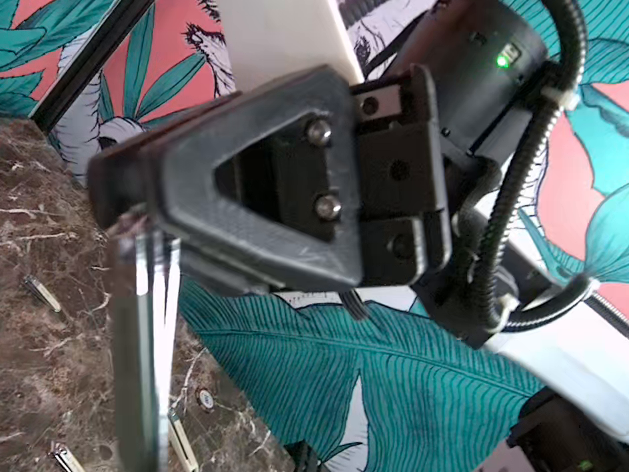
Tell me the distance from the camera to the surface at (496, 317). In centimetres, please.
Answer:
Approximately 25 cm
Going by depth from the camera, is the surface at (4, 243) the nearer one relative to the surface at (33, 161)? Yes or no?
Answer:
Yes
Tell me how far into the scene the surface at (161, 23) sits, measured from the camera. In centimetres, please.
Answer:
Approximately 73 cm
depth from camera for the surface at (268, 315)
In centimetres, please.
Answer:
Approximately 79 cm
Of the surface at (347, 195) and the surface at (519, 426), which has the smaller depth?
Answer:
The surface at (347, 195)
